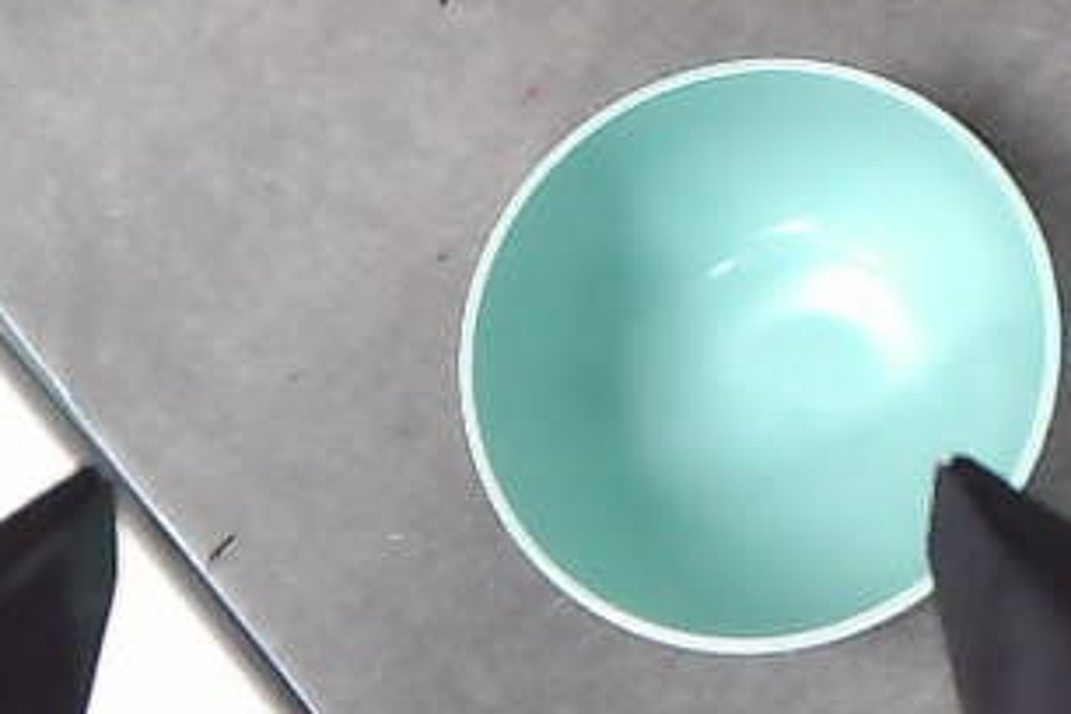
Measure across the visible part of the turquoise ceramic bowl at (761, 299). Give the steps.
True size ≈ 11.9 cm
Edges: (556, 585), (954, 119)
Size in the image = √((954 − 556)² + (585 − 119)²) = 613 px
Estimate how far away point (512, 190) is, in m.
0.410
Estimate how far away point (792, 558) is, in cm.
33.0
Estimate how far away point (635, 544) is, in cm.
32.9
